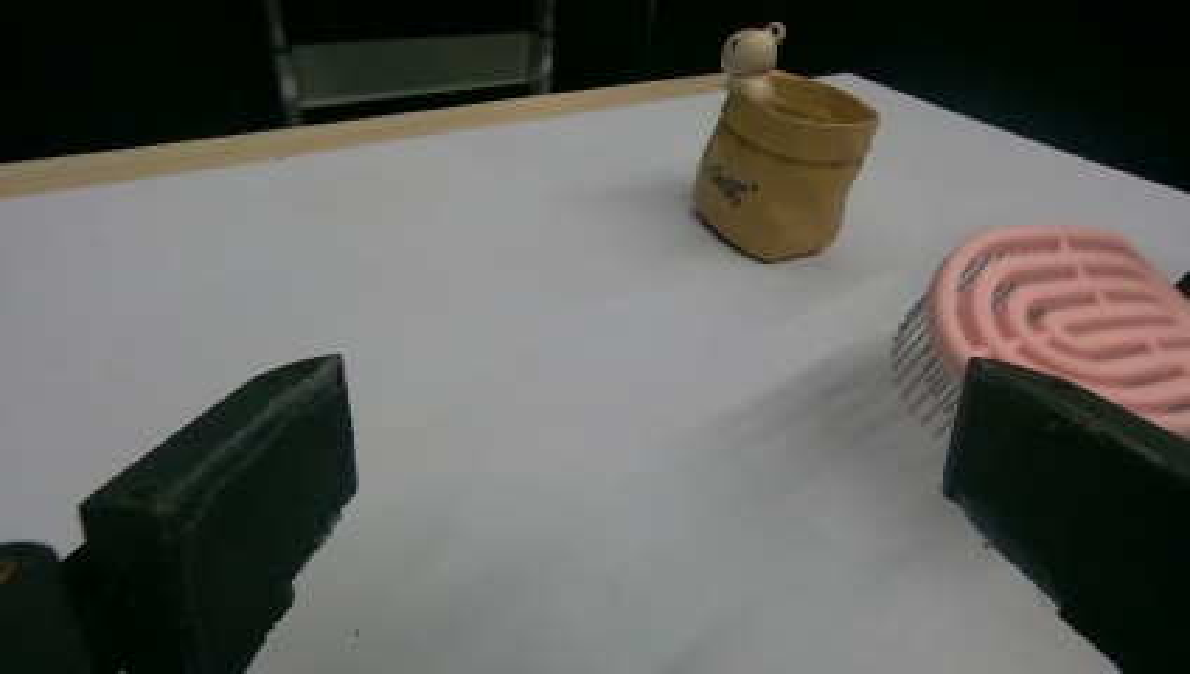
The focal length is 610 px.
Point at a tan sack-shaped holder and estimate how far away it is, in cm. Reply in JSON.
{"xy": [790, 144], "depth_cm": 28.9}
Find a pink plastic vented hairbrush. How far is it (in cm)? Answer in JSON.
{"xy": [1051, 301], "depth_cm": 18.4}
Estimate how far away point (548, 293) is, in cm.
28.7
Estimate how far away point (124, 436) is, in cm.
19.9
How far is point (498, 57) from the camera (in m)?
1.76
